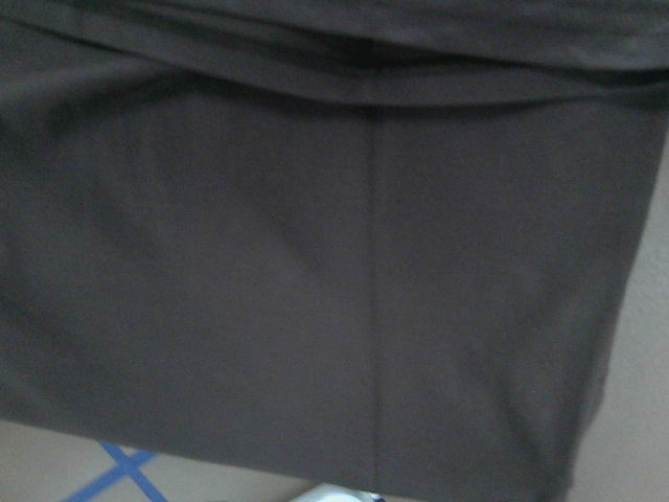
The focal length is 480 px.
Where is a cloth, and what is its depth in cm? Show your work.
Position in the image: (324, 256)
Edges: (279, 471), (337, 33)
Apparent size = sqrt((337 - 279)**2 + (471 - 33)**2) = 442 px
Real size ~ 26.4 cm
Distance = focal length * real size / apparent size = 480 * 26.4 / 442 = 28.7 cm
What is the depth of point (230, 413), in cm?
30.2
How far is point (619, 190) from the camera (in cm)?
23.8
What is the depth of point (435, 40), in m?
0.230
